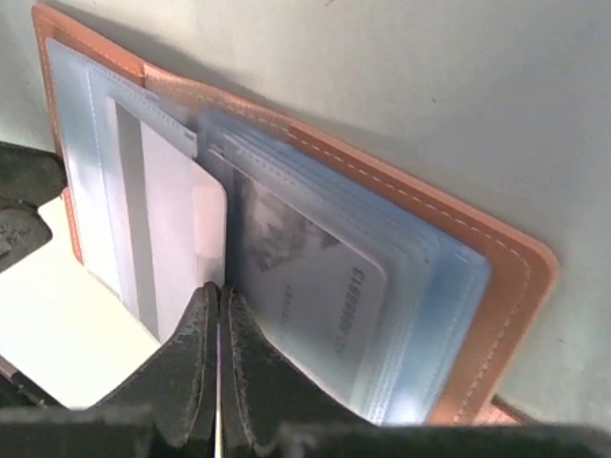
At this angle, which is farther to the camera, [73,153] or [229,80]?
[73,153]

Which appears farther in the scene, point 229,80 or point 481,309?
point 229,80

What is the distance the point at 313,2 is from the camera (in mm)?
110

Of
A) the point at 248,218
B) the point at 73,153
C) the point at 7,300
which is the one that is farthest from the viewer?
the point at 7,300

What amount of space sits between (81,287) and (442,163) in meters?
0.190

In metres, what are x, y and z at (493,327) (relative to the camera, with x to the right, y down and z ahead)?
(0.034, 0.018, 0.112)

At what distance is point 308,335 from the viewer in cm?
13.3

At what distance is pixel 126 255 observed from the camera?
0.185 m

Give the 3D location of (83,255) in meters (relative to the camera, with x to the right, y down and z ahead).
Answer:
(-0.087, 0.010, 0.219)

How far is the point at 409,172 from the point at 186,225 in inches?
2.40

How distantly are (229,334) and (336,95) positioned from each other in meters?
0.050

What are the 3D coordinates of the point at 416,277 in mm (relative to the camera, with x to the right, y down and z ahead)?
(19, 9, 109)

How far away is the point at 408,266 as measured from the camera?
0.108m

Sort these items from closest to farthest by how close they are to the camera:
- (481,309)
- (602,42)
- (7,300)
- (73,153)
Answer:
(602,42), (481,309), (73,153), (7,300)

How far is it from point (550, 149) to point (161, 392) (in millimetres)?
69

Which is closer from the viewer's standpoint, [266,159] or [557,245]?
[557,245]

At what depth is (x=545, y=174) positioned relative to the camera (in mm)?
98

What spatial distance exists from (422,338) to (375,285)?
0.047 ft

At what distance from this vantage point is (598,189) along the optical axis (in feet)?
0.309

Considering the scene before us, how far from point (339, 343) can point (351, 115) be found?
0.156ft

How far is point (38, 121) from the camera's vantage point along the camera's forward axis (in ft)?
0.666

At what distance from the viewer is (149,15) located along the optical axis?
0.458 feet

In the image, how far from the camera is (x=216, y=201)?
0.133 meters
